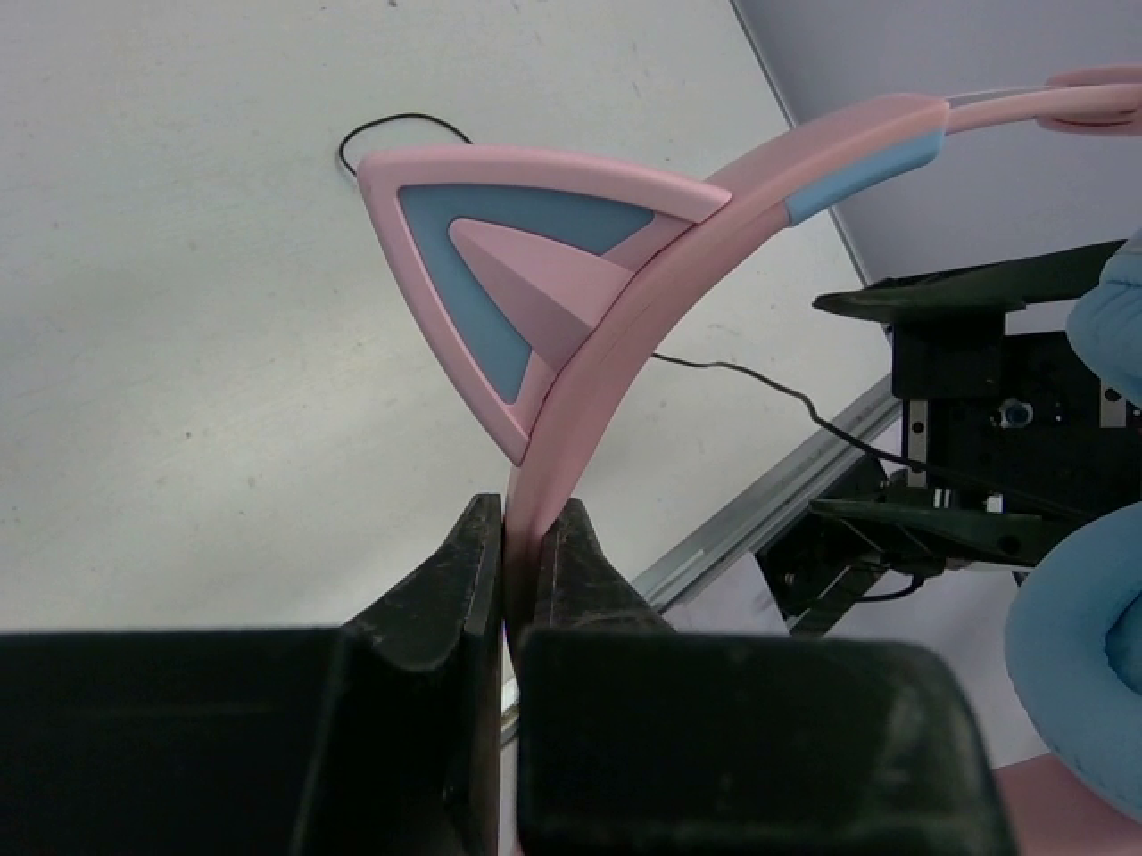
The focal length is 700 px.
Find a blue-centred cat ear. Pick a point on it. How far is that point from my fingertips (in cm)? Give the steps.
Where the fingertips would meet: at (532, 513), depth ≈ 14.9 cm
Blue-centred cat ear: at (500, 250), depth ≈ 10.4 cm
Ahead = object depth − fingertip depth = 10.4 − 14.9 = -4.5 cm
Right of the fingertips ≈ -0.3 cm
Down from the fingertips ≈ -4.4 cm
Straight-line distance = √(ahead² + right² + down²) = √((-4.5)² + (-0.3)² + (-4.4)²) = 6.3 cm
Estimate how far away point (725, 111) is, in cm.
70.3
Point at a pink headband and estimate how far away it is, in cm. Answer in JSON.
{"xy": [607, 339], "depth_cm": 10.6}
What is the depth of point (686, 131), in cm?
66.9
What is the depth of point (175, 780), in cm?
3.1
